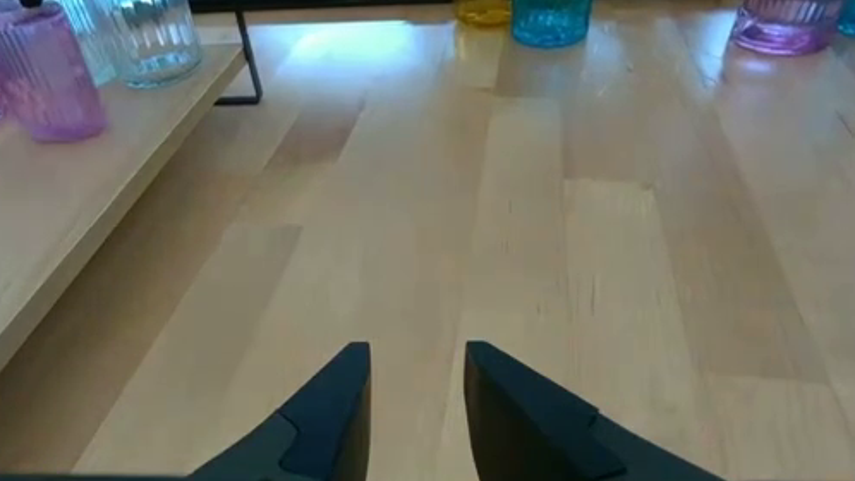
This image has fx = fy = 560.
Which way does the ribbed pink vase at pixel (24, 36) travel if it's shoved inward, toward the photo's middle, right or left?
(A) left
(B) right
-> (B)
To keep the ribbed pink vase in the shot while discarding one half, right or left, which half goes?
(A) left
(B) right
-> (B)
